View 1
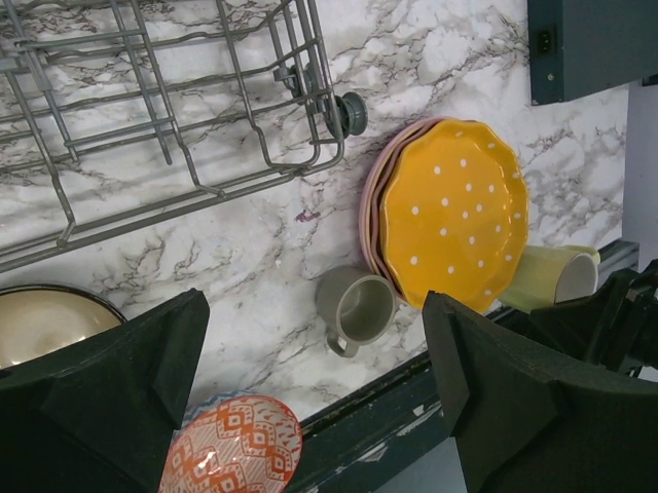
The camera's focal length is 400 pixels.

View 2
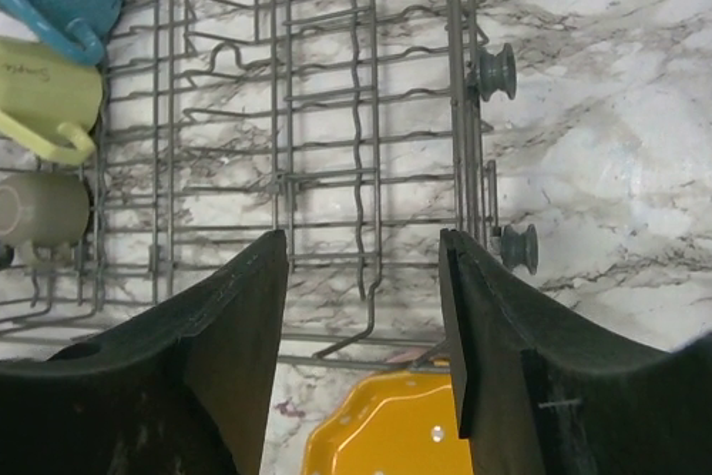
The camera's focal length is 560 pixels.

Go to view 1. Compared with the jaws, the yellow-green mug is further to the right in the image.
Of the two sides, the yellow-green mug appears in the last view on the left.
